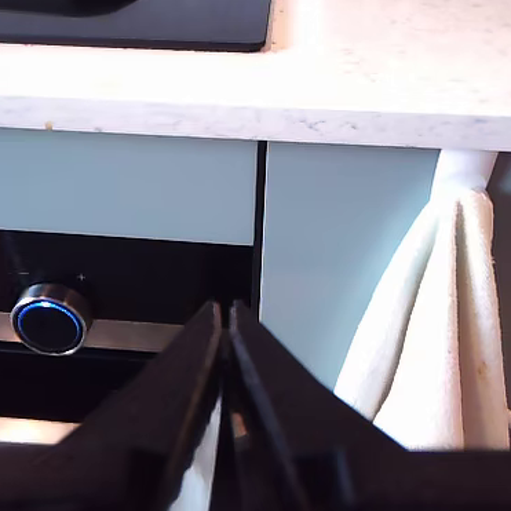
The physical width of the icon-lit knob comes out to 5 cm.
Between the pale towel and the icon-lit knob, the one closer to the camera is the pale towel.
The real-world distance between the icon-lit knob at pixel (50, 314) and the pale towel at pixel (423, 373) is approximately 23 cm.
